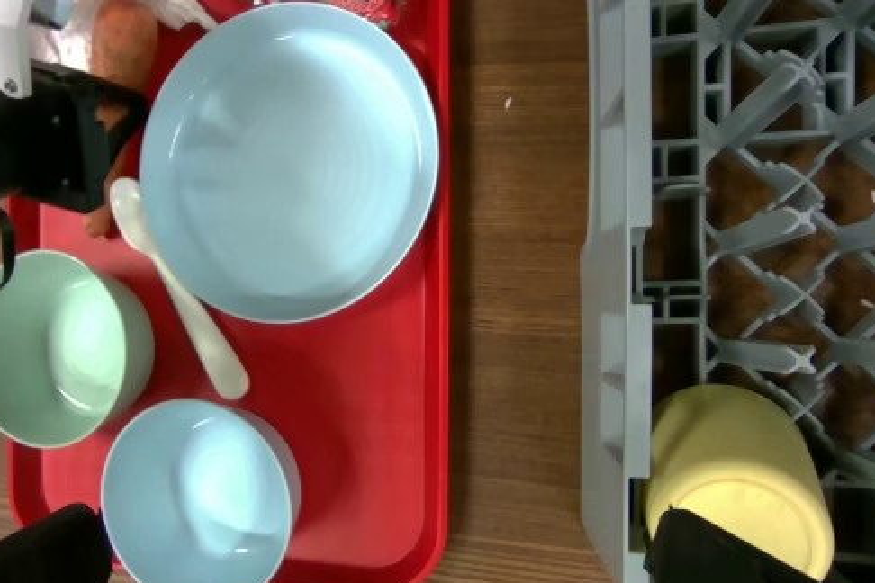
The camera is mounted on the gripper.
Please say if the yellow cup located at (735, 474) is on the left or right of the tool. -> Right
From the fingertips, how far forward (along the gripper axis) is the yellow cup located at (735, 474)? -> 92mm
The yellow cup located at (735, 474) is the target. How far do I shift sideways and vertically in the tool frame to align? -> 126mm right, then 62mm down
